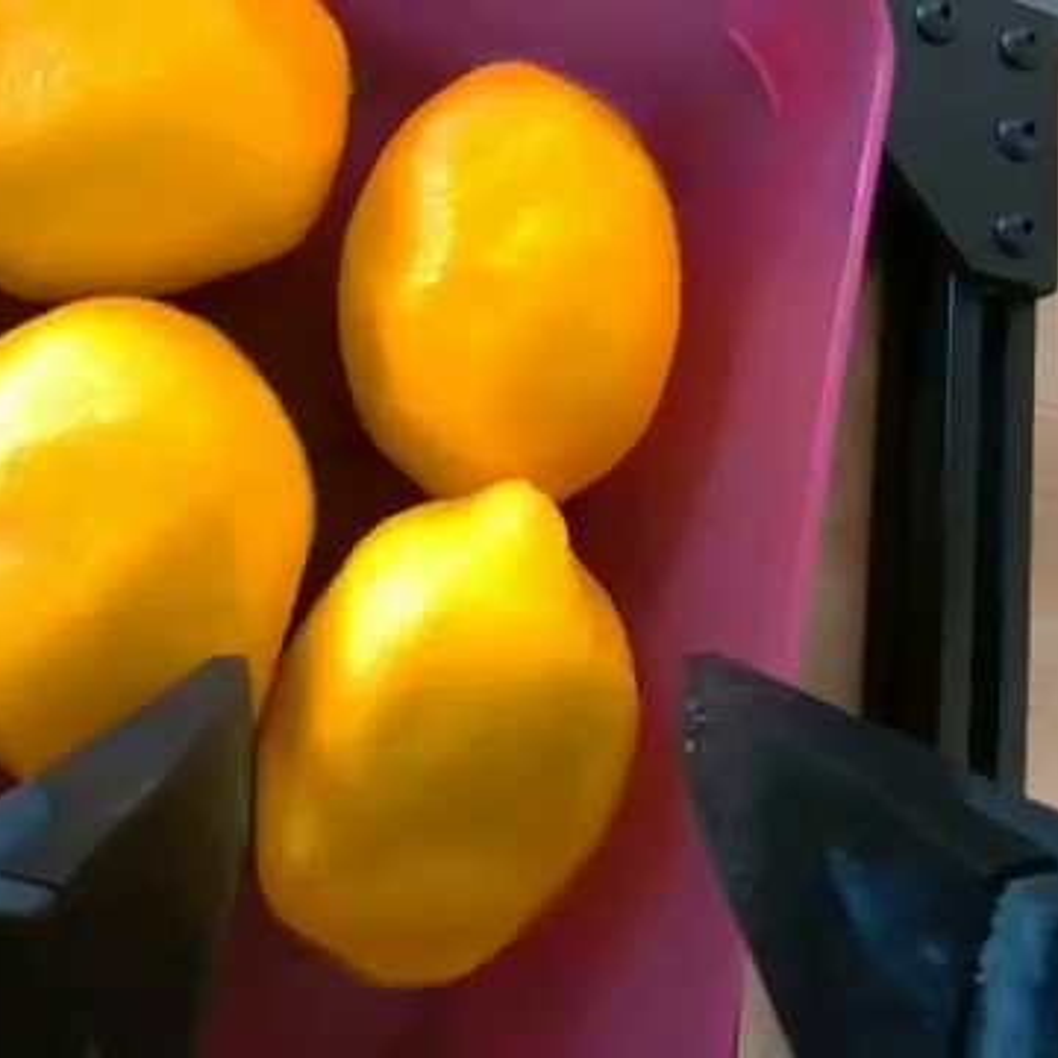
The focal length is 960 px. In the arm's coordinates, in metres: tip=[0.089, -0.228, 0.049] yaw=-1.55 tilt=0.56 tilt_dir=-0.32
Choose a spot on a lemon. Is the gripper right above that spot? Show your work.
Lemon: at (448, 733)
Going straight down, the gripper lands at: (476, 695)
Gap right in the image ≈ -0.003 m
Gap up in the image ≈ -0.005 m
Image right, in the arm's axes = (cos(yaw), sin(yaw)) = (cos(-1.55), sin(-1.55)) = (0.021, -1.000)
Image up, in the arm's axes = (-sin(yaw), cos(yaw)) = (1.000, 0.021)
Move = gap right × image right + gap up × image up = -0.003 × (0.021, -1.000) + (-0.005) × (1.000, 0.021) = (-0.005, 0.003) m
New position = tip + move = (0.089, -0.228) + (-0.005, 0.003) = (0.084, -0.225) m
Distance to move = √((-0.005)² + 0.003²) = 0.006 m
Lined up (within 0.02 m)? 0.006 < 0.02, so yes
